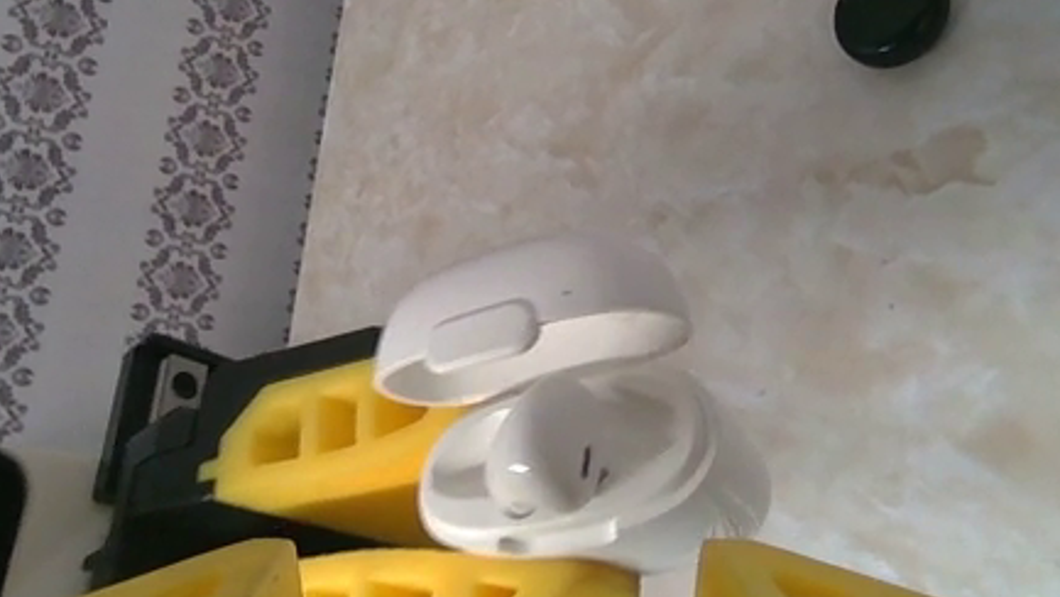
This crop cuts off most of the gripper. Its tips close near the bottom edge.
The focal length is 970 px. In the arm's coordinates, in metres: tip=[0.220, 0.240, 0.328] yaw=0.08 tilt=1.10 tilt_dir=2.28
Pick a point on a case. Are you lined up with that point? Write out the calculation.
Case: at (725, 483)
Where the gripper would land if lowered vertically: right of the image
Offset right in the image ~ -0.004 m
Offset up in the image ~ 0.012 m
Image right, in the arm's axes = (cos(yaw), sin(yaw)) = (cos(0.08), sin(0.08)) = (0.997, 0.080)
Image up, in the arm's axes = (-sin(yaw), cos(yaw)) = (-0.080, 0.997)
Move = offset right * image right + offset up * image up = -0.004 * (0.997, 0.080) + 0.012 * (-0.080, 0.997) = (-0.005, 0.012) m
New position = tip + move = (0.220, 0.240) + (-0.005, 0.012) = (0.215, 0.252) m
Distance to move = sqrt((-0.005)**2 + 0.012**2) = 0.013 m
Lined up (within 0.02 m)? 0.013 < 0.02, so yes
